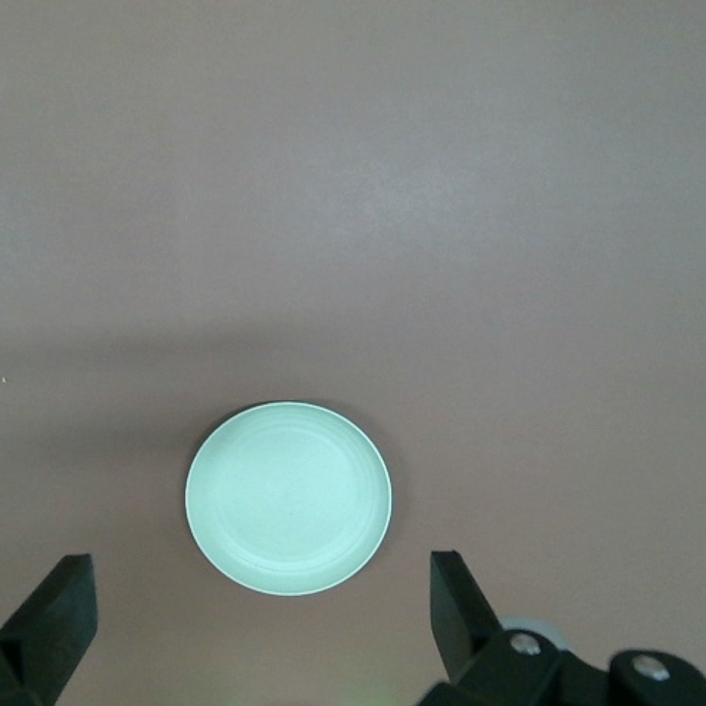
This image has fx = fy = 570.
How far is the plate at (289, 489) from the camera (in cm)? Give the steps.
Physical span ~ 22.4 cm
Edges: (186, 498), (390, 498)
Apparent span = 390 - 186 = 204 px
Depth = focal length * physical span / apparent span = 570 * 22.4 / 204 = 62.6 cm
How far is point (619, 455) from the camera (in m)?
0.627
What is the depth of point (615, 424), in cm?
62.0
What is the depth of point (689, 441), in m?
0.623
